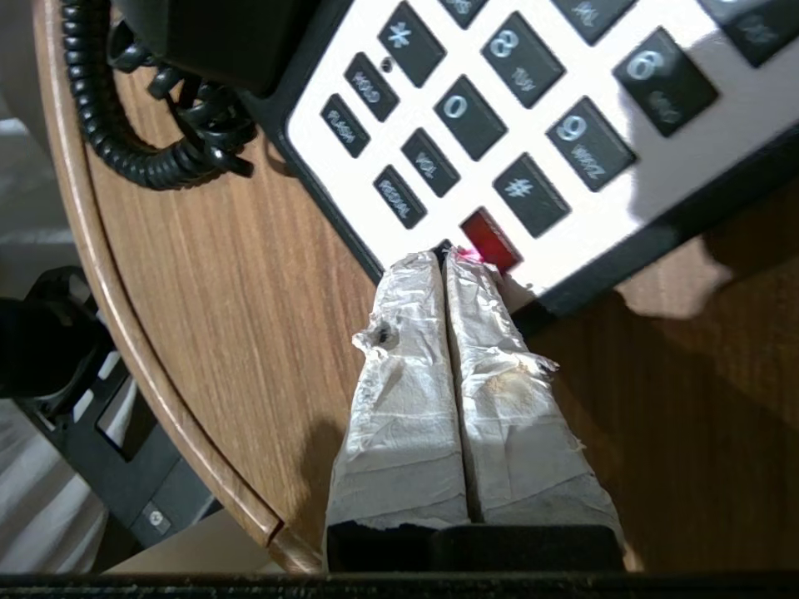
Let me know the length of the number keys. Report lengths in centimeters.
1.4

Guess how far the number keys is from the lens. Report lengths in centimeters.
10.7

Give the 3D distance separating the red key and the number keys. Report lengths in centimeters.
2.6

